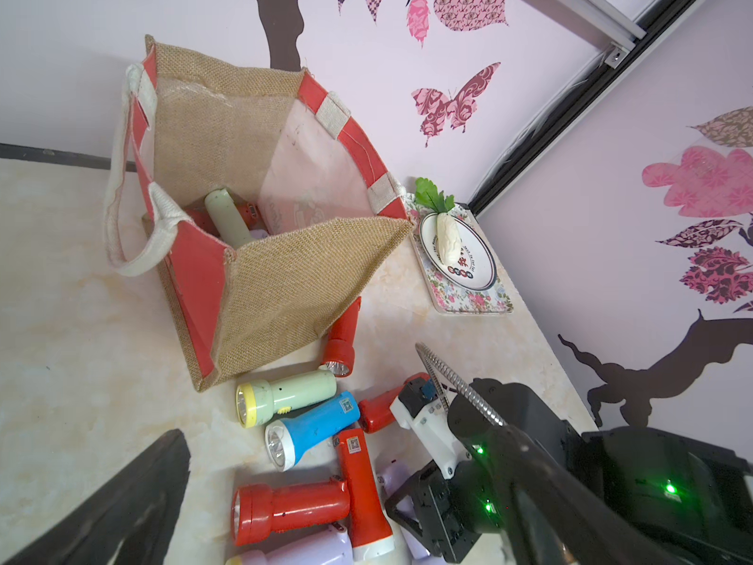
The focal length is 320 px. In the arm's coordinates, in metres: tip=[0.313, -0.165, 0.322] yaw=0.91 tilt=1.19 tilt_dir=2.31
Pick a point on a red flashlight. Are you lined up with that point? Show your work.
Red flashlight: pixel (268, 511)
Spot straight below the gripper: (218, 516)
Gap right in the picture ≈ 0.040 m
Gap up in the picture ≈ 0.003 m
Picture right, in the arm's axes = (cos(yaw), sin(yaw)) = (cos(0.91), sin(0.91)) = (0.614, 0.790)
Picture up, in the arm's axes = (-sin(yaw), cos(yaw)) = (-0.790, 0.614)
Move = gap right × picture right + gap up × picture up = 0.040 × (0.614, 0.790) + 0.003 × (-0.790, 0.614) = (0.022, 0.033) m
New position = tip + move = (0.313, -0.165) + (0.022, 0.033) = (0.335, -0.132) m
Distance to move = √(0.022² + 0.033²) = 0.040 m
Lined up (within 0.02 m)? 0.040 ≥ 0.02, so no
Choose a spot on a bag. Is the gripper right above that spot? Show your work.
Bag: pixel (245, 130)
Spot straight below the gripper: (218, 516)
Gap right in the picture ≈ -0.066 m (measured in the arm's xy plane; from this camera angle, the point appears right of the landing spot)
Gap up in the picture ≈ 0.345 m
Picture right, in the arm's axes = (cos(yaw), sin(yaw)) = (cos(0.91), sin(0.91)) = (0.614, 0.790)
Picture up, in the arm's axes = (-sin(yaw), cos(yaw)) = (-0.790, 0.614)
Move = gap right × picture right + gap up × picture up = -0.066 × (0.614, 0.790) + 0.345 × (-0.790, 0.614) = (-0.313, 0.160) m
New position = tip + move = (0.313, -0.165) + (-0.313, 0.160) = (0.000, -0.005) m
Distance to move = √((-0.313)² + 0.160²) = 0.352 m
Lined up (within 0.02 m)? 0.352 ≥ 0.02, so no
